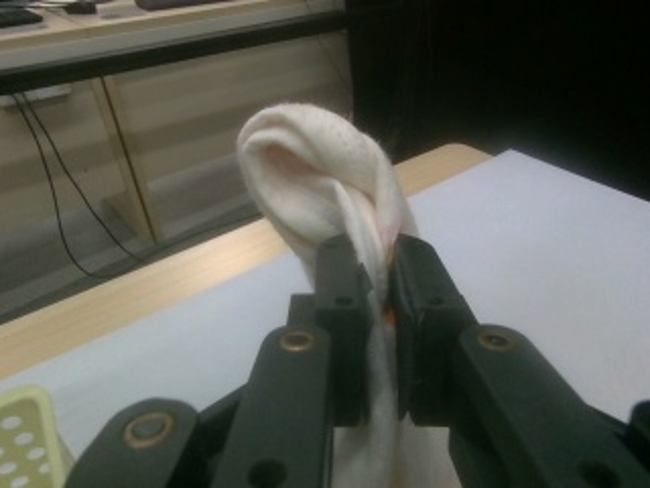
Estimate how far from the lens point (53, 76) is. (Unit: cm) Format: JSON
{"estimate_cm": 92.8}
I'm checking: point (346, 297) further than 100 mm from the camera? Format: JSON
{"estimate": false}
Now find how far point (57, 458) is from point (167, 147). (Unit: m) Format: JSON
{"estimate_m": 1.368}
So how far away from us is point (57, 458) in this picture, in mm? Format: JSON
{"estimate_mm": 215}
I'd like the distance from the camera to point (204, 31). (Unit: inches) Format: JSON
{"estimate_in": 50.0}
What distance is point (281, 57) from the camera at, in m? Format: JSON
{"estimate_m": 1.544}
